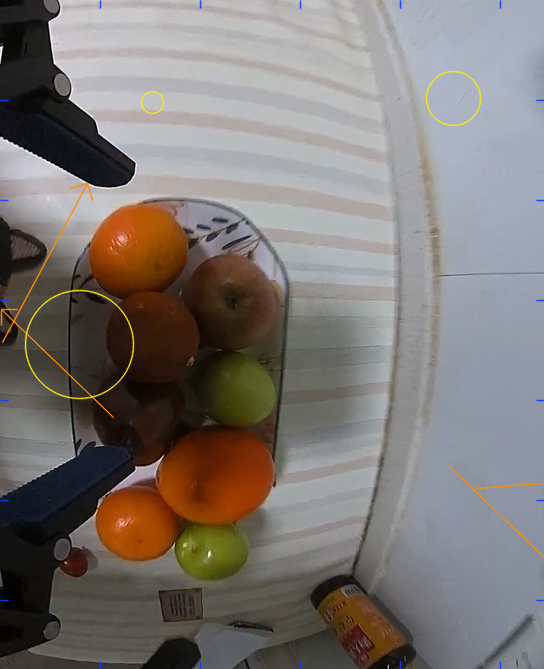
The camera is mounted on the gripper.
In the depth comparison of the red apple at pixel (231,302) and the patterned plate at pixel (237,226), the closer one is the red apple.
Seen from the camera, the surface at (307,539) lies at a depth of 13.0 inches.
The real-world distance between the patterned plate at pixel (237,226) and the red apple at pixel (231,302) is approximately 2.9 inches.
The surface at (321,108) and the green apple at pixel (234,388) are 11.0 inches apart.
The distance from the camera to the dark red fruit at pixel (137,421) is 7.1 inches.
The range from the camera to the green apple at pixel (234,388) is 8.5 inches.
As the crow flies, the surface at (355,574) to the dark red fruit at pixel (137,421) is 15.5 inches.
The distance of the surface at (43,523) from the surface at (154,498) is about 6.7 inches.
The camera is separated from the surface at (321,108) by 10.8 inches.
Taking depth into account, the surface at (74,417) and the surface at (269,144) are 10.9 inches apart.
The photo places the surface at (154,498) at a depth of 8.2 inches.
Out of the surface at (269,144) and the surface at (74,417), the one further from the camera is the surface at (269,144).
